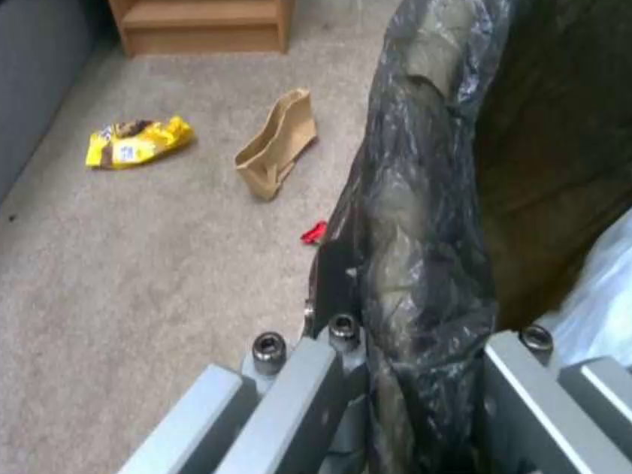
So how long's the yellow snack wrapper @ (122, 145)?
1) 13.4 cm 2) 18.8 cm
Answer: 2
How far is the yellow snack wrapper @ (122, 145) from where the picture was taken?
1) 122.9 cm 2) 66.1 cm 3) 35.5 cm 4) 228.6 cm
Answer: 2
